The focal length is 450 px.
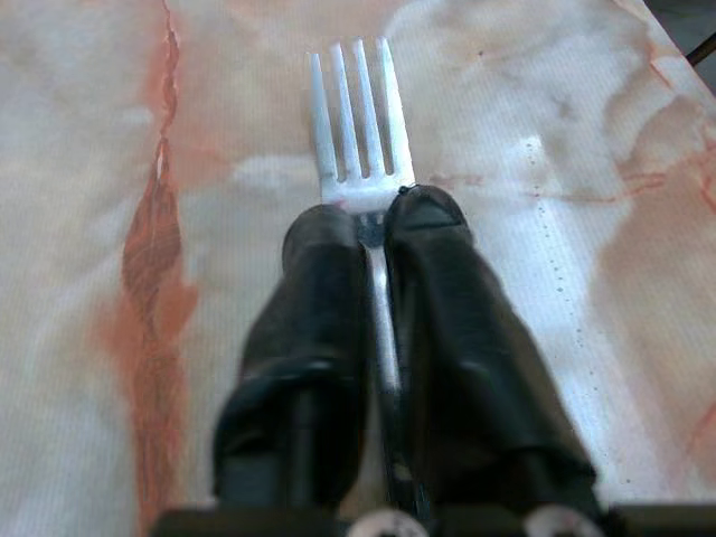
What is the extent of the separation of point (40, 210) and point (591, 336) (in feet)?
0.466

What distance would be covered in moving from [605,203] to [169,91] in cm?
13.0

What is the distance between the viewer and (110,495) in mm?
91

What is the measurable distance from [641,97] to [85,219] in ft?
0.515

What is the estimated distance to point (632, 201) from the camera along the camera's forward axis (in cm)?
11.2

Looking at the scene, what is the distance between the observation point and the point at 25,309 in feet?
0.356

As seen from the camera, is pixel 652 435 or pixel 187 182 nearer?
pixel 652 435

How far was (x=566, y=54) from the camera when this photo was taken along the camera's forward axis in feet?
0.439

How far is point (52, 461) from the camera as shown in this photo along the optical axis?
0.092 metres

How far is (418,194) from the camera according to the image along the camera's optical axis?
9.8 centimetres

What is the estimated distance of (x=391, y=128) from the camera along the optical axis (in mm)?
119

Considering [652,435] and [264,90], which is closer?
[652,435]

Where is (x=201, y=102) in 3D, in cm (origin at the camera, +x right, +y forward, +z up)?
(-4.7, 13.8, 4.9)

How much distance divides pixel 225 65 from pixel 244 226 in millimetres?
61

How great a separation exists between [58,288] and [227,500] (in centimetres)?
7.8

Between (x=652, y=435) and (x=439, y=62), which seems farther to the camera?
(x=439, y=62)

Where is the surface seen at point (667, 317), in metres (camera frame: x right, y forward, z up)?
(0.068, 0.098, -0.012)

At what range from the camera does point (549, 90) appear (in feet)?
0.423

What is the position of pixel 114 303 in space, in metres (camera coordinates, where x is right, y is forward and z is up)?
(-0.058, 0.109, -0.010)

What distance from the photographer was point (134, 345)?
10.4cm
